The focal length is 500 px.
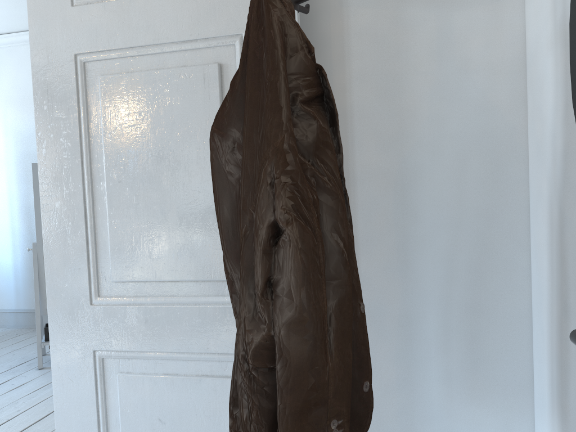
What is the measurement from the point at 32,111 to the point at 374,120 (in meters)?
4.58

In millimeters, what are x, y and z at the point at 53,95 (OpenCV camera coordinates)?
(-568, -314, 1210)

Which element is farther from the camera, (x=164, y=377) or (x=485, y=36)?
(x=164, y=377)

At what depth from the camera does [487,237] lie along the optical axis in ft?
3.59

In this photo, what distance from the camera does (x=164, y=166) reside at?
1.16 metres

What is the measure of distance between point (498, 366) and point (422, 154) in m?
0.50

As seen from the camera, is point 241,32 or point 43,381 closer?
point 241,32

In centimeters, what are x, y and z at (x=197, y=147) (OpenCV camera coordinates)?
(-21, -18, 114)

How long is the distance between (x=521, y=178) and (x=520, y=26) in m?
0.32

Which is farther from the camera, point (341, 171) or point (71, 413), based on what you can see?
point (71, 413)

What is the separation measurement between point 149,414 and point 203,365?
0.19 meters

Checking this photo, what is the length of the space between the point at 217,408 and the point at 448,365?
54 centimetres

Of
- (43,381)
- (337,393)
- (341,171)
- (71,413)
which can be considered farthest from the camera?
(43,381)

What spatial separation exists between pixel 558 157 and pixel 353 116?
1.45 feet

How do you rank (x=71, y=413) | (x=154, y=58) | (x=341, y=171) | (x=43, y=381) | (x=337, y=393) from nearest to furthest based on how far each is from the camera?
(x=337, y=393)
(x=341, y=171)
(x=154, y=58)
(x=71, y=413)
(x=43, y=381)

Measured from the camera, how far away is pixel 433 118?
43.5 inches

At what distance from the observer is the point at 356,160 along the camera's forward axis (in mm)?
1147

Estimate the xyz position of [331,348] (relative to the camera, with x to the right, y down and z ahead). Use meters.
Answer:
(0.06, 0.17, 0.70)

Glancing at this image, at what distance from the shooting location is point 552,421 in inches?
38.0

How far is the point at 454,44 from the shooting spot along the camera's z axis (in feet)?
3.57

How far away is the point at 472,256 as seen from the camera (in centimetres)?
110

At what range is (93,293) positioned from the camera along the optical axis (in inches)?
47.9

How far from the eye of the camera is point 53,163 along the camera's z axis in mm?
1220
